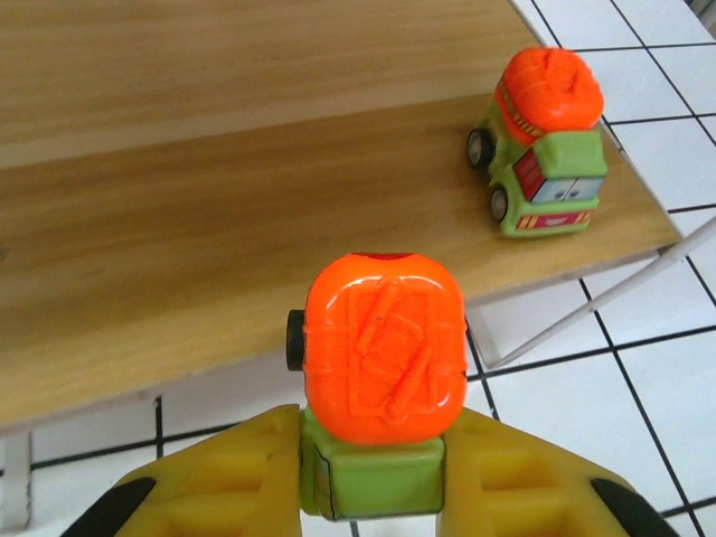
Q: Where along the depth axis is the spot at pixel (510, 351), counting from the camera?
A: Roughly 29.7cm from the viewpoint.
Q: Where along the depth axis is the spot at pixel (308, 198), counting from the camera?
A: Roughly 14.1cm from the viewpoint.
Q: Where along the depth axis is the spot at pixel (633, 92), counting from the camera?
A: Roughly 43.5cm from the viewpoint.
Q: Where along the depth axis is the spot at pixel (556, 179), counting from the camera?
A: Roughly 12.2cm from the viewpoint.
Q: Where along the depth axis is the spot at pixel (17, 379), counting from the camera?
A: Roughly 10.7cm from the viewpoint.
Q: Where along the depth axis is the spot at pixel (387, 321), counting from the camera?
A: Roughly 6.5cm from the viewpoint.
